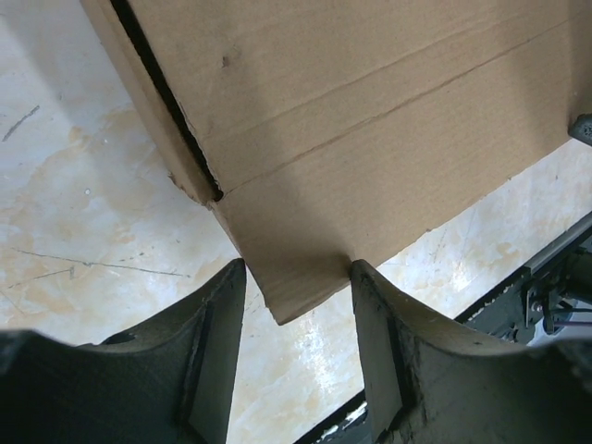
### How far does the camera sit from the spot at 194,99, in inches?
4.5 inches

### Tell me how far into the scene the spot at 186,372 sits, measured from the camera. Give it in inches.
2.9 inches

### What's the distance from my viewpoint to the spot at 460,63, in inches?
6.1 inches

